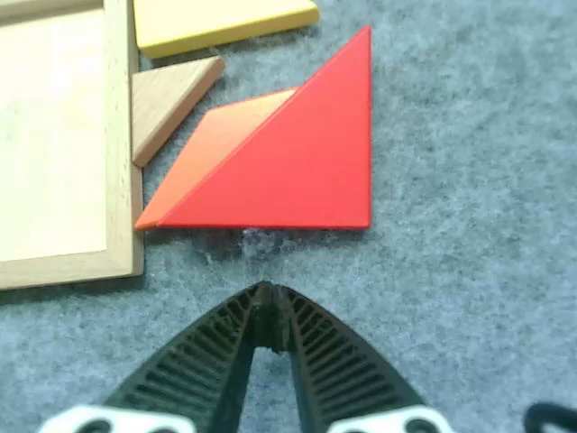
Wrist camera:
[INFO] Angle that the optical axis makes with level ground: 77 degrees
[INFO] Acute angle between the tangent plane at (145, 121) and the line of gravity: 87 degrees
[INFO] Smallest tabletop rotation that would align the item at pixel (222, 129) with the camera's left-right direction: 45 degrees
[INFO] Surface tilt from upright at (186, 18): 87 degrees
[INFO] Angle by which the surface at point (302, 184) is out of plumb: 80 degrees
